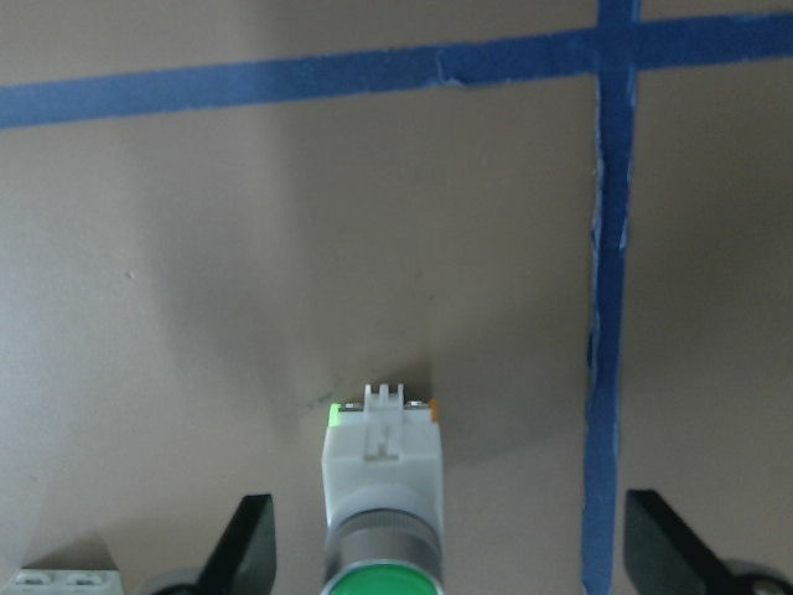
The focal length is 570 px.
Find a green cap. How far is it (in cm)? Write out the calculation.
Position in the image: (376, 575)
Edges: (342, 579), (428, 579)
Span in pixels = 428 - 342 = 86 px
Actual span ≈ 1.8 cm
Depth = focal length × actual span / span in pixels = 570 × 1.8 / 86 = 11.9 cm
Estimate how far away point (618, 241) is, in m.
0.155
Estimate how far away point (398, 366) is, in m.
0.169
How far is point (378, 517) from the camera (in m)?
0.128
